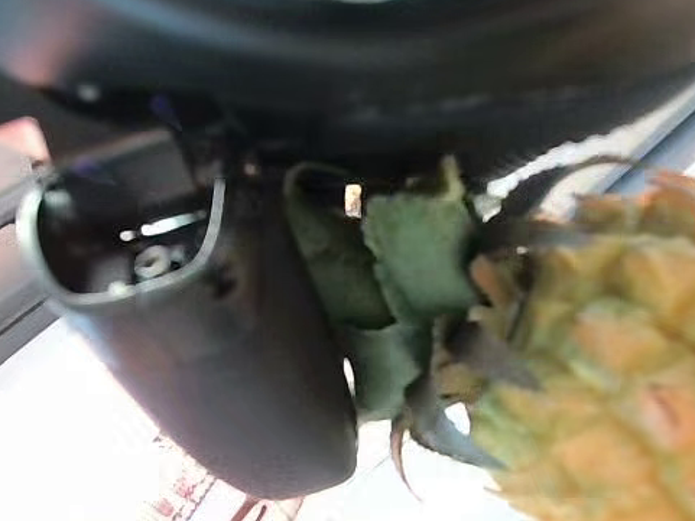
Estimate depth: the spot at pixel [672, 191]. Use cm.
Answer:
8.3
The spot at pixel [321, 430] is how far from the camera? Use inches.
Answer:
3.1
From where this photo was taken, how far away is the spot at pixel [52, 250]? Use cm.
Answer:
5.6
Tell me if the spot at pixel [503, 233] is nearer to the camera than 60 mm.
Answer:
no
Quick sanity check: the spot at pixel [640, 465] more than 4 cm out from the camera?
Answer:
yes
